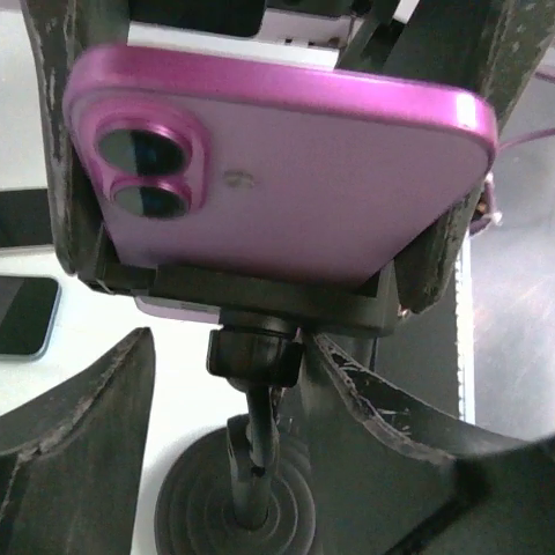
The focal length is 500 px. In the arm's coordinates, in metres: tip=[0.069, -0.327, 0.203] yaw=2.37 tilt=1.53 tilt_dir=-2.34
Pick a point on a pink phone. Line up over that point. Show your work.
Pink phone: at (274, 170)
Spot straight below the gripper: (220, 337)
Gap right in the image ≈ 0.010 m
Gap up in the image ≈ -0.011 m (measured in the arm's xy plane; from this camera angle, the point appears above the landing spot)
Image right, in the arm's axes = (cos(yaw), sin(yaw)) = (cos(2.37), sin(2.37)) = (-0.717, 0.697)
Image up, in the arm's axes = (-sin(yaw), cos(yaw)) = (-0.697, -0.717)
Move = gap right · image right + gap up · image up = 0.010 · (-0.717, 0.697) + (-0.011) · (-0.697, -0.717) = (0.000, 0.015) m
New position = tip + move = (0.069, -0.327) + (0.000, 0.015) = (0.069, -0.312) m
Distance to move = √(0.000² + 0.015²) = 0.015 m
Lined up already (within 0.02 m)? 0.015 < 0.02, so yes
